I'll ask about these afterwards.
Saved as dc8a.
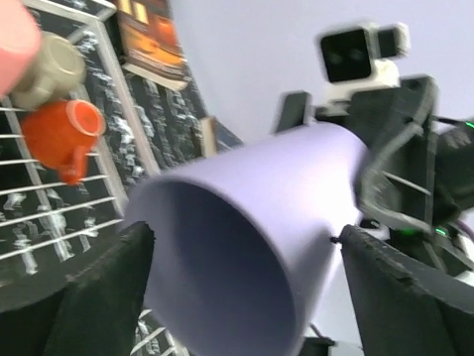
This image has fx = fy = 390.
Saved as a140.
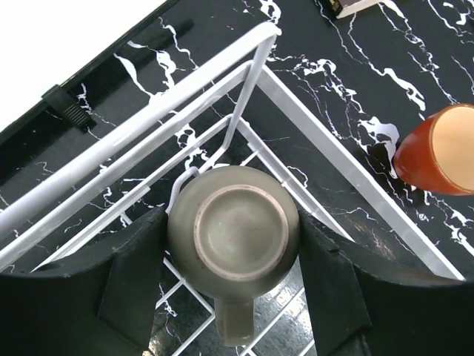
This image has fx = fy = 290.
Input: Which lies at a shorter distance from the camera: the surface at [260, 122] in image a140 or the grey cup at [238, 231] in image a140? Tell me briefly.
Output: The grey cup at [238, 231] in image a140.
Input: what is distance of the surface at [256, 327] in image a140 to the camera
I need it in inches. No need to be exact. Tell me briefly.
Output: Around 8 inches.
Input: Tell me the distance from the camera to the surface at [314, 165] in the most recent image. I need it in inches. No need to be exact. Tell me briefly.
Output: 9 inches from the camera.
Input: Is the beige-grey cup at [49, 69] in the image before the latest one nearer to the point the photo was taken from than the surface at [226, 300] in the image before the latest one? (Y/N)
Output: N
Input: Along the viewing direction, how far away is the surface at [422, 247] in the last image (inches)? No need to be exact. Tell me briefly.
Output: 5 inches from the camera.
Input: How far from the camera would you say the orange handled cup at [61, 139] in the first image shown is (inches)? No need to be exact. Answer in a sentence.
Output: It's about 14 inches away.
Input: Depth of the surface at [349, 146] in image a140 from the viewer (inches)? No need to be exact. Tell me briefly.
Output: Approximately 10 inches.
